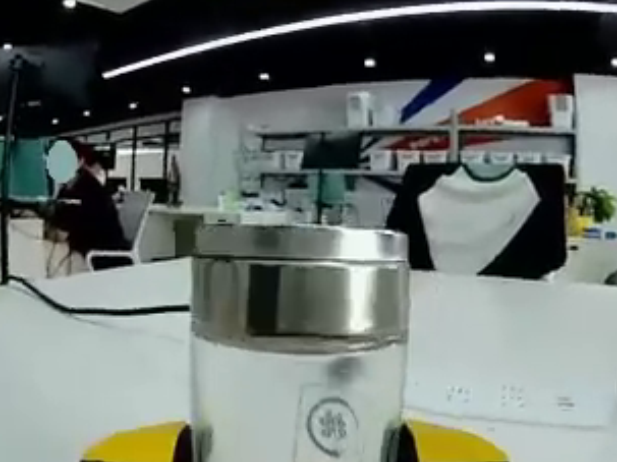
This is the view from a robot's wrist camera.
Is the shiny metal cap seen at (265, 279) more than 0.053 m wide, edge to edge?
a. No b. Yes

a

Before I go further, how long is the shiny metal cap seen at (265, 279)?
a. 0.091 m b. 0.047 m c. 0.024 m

b

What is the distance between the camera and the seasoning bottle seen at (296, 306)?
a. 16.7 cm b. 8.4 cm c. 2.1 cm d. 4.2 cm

b

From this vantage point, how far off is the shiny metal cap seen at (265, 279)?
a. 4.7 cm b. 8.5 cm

b

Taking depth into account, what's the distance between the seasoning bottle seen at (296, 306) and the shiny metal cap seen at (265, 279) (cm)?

0.8 cm

